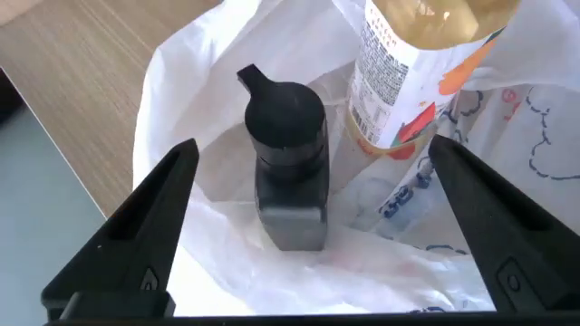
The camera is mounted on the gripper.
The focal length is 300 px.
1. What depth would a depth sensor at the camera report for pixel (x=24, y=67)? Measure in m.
~0.336 m
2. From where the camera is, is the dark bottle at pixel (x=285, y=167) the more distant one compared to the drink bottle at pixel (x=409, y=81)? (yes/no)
No
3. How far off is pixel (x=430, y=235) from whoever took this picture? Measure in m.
~0.215 m
